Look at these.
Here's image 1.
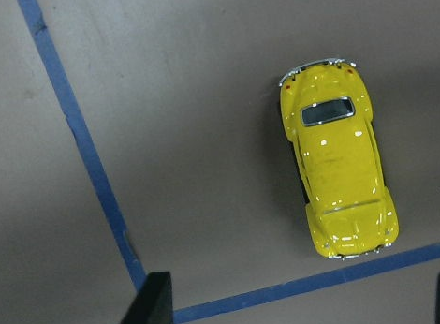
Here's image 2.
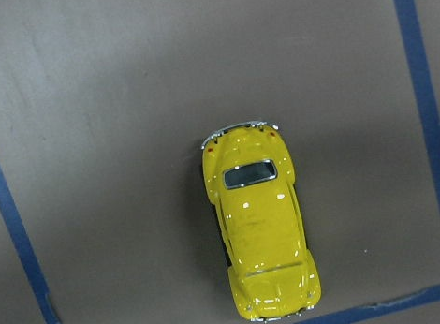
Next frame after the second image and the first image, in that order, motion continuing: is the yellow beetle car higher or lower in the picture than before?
higher

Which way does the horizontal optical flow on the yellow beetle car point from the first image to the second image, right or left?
left

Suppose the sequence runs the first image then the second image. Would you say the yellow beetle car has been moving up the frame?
no

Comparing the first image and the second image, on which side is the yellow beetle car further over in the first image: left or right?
right

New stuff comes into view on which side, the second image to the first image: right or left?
left

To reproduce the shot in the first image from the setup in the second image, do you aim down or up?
down

